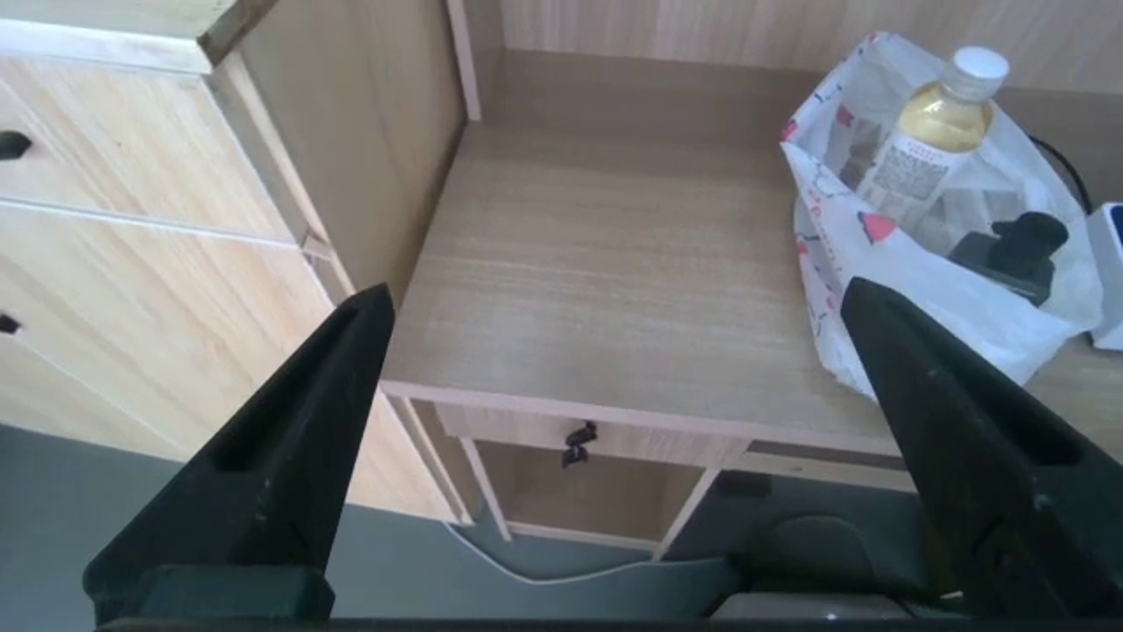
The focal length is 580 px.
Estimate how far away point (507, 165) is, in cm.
56.7
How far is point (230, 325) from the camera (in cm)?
49.2
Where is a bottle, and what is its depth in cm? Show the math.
Location: (937, 134)
Opposite edges: (904, 110), (968, 153)
Size in pixels = sqrt((968 - 904)^2 + (153 - 110)^2) = 77 px
True size ≈ 5.4 cm
Distance = focal length * true size / size in pixels = 580 * 5.4 / 77 = 40.7 cm
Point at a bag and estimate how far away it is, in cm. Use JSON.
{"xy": [851, 243], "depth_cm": 41.6}
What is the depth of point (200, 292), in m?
0.451
